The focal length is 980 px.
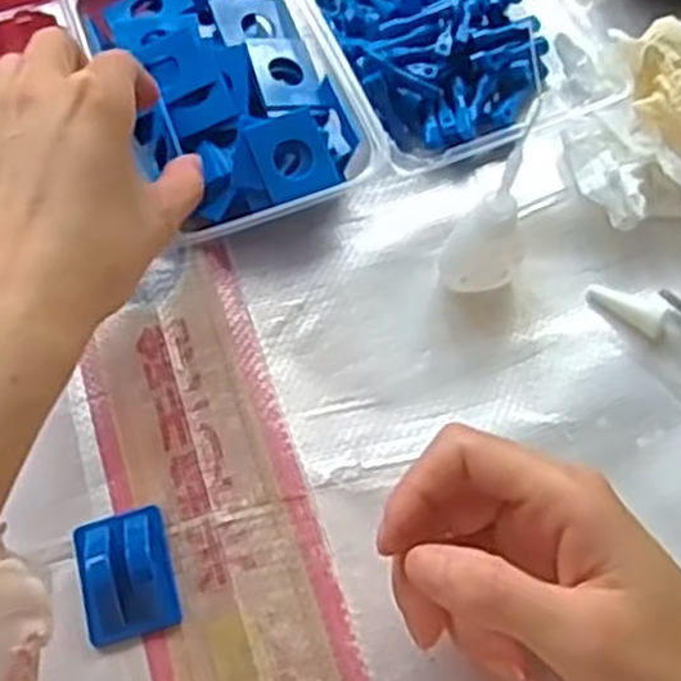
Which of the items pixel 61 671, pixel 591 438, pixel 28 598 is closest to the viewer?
pixel 28 598

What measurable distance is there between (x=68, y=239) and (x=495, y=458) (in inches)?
6.14

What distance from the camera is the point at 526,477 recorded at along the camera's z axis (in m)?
0.33

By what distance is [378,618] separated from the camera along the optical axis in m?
0.38

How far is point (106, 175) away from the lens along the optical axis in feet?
1.06

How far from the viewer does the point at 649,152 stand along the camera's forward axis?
1.426ft

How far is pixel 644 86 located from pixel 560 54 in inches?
1.98

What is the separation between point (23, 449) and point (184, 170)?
0.477 ft

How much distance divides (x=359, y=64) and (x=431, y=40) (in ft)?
0.12

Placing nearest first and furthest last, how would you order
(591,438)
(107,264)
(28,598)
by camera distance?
(28,598) < (107,264) < (591,438)

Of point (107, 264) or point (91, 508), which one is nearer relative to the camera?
point (107, 264)

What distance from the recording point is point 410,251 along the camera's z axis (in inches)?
17.25

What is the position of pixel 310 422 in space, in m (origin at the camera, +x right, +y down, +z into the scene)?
(-0.013, 0.032, 0.407)

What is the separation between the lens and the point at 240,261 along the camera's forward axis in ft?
1.45

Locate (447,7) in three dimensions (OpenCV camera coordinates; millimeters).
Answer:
(53, -164, 467)

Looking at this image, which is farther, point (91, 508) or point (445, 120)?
point (445, 120)

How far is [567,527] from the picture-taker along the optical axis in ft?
1.05

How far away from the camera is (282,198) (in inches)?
16.72

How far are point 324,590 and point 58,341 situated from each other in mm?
143

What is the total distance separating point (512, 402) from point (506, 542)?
7.7cm

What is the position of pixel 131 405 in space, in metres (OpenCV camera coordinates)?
(-0.087, 0.025, 0.409)

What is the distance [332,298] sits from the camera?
43.2cm
